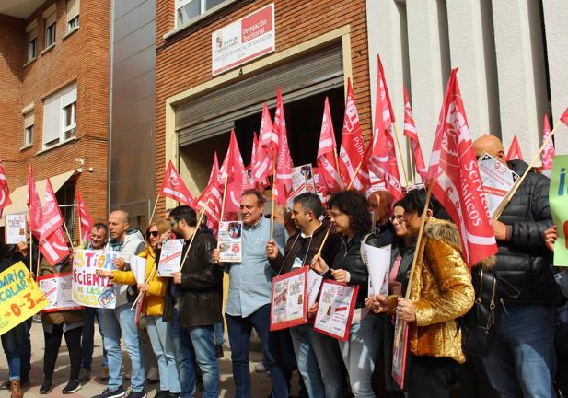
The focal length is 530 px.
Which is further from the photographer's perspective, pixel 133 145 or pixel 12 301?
pixel 133 145

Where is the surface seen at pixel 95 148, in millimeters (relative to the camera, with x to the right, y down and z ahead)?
(-5343, -1420, 15012)

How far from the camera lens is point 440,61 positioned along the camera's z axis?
7208mm

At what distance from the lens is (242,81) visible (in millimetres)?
10085

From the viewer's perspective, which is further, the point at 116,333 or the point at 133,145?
the point at 133,145

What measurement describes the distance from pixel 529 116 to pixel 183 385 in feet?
15.7

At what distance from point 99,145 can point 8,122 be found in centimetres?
621

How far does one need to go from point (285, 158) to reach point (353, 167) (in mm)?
773

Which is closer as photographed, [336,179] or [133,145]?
[336,179]

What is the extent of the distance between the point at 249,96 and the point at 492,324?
7.66 meters

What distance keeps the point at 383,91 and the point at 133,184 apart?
8.18 meters

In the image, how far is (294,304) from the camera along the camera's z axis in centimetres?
399

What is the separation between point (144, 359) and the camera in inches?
290

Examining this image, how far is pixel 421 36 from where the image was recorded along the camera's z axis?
286 inches

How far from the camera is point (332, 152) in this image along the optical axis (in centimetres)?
588

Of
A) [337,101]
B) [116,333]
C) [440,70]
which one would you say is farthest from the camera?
[337,101]

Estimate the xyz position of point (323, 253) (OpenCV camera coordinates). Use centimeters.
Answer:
(32, 44, 428)

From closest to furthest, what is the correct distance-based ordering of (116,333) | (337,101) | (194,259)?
(194,259) < (116,333) < (337,101)

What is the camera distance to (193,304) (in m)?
4.74

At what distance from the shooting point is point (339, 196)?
402cm

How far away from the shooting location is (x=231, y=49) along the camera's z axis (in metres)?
10.1

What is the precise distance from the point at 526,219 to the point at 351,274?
45.9 inches

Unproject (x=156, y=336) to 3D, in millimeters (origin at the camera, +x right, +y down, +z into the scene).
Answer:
(-1289, 1387, 5350)
